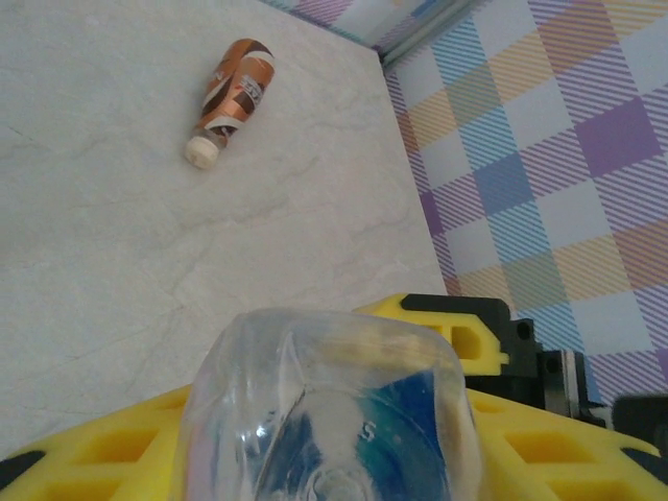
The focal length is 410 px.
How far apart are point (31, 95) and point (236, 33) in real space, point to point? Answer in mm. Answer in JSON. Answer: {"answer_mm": 281}
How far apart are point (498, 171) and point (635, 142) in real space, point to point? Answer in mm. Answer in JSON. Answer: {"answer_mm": 197}
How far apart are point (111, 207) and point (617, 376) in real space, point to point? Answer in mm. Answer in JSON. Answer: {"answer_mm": 719}
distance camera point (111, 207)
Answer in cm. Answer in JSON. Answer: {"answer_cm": 36.9}
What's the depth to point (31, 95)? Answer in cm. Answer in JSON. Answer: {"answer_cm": 35.0}
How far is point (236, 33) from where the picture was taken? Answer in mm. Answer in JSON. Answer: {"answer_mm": 542}
